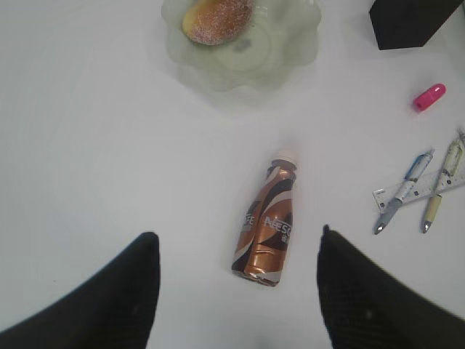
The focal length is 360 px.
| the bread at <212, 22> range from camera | 48.4 centimeters |
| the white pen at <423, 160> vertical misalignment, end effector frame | 9.9 centimeters down |
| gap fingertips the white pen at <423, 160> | 45.0 centimeters |
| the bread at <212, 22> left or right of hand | left |
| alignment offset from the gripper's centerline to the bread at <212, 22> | 3.3 centimeters left, then 7.6 centimeters up |
